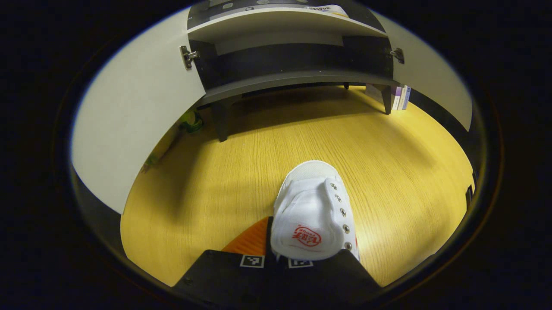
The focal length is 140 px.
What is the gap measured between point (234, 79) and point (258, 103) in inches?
5.80

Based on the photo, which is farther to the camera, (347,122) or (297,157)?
(347,122)

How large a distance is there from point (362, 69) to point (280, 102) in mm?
311

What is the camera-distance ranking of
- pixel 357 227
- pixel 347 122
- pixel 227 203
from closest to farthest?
pixel 357 227
pixel 227 203
pixel 347 122

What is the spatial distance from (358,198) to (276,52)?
51.7 centimetres

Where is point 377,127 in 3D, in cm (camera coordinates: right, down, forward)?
(24.1, -7.7, 25.3)

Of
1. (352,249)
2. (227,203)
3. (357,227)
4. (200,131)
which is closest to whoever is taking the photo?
(352,249)

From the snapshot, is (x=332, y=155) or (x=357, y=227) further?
(x=332, y=155)

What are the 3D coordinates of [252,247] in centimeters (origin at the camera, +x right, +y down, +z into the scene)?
(-1.8, 8.0, 8.4)

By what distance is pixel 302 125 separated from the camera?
290mm

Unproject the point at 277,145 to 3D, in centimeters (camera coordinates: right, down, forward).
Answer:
(0.4, -2.3, 25.5)

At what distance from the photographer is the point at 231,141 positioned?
287 millimetres

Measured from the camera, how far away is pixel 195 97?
0.170m

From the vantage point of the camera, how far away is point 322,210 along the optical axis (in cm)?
10.6

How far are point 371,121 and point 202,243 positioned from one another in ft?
1.440

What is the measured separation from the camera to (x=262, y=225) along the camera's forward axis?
0.382 feet

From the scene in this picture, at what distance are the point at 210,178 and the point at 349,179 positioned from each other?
0.745ft

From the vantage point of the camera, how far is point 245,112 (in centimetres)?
38.2

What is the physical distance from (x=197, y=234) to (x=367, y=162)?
0.983 feet

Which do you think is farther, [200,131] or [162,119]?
[200,131]

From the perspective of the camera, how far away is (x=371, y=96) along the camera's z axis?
0.368 m

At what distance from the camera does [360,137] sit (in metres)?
0.239

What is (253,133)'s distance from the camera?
295 millimetres
